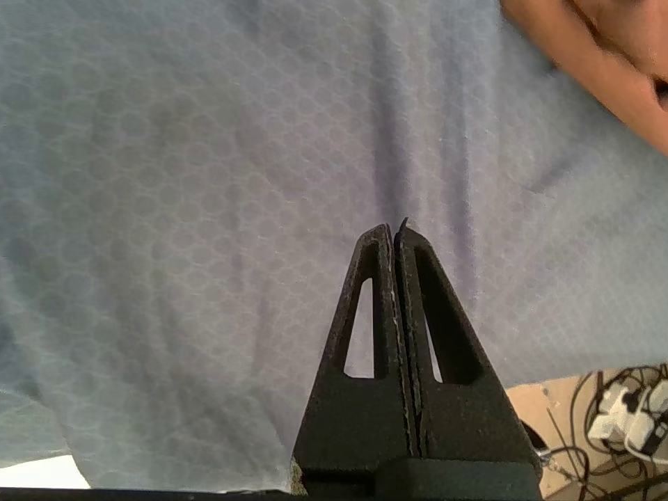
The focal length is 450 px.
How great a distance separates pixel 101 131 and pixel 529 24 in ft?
0.592

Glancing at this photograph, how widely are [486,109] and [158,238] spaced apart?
0.490 ft

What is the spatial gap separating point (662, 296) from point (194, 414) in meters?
0.295

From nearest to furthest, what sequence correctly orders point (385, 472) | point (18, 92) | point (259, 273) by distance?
point (385, 472), point (18, 92), point (259, 273)

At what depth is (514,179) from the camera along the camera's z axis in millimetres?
226

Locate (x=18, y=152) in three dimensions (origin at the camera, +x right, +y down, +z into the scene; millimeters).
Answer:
(-81, -25, 119)

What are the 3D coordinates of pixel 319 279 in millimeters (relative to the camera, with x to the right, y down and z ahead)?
(-6, 12, 185)

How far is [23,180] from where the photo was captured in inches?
4.72

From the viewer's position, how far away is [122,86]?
0.448ft

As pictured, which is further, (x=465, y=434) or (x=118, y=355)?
(x=118, y=355)

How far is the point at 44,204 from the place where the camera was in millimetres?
124

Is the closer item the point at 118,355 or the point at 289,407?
the point at 118,355

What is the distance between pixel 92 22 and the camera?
13.3cm

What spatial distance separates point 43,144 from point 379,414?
112mm

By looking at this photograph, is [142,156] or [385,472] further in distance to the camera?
[142,156]

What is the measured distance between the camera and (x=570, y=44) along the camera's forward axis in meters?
0.201

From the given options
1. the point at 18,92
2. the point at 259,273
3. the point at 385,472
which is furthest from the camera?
the point at 259,273

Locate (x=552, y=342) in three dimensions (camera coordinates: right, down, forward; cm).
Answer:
(12.5, 5.3, 25.4)

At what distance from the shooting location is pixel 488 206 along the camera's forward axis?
21.5cm

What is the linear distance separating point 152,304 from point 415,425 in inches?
4.14

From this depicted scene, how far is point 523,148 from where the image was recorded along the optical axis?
0.228 meters

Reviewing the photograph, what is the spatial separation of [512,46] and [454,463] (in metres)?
0.211

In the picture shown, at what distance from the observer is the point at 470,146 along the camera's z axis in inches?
7.96
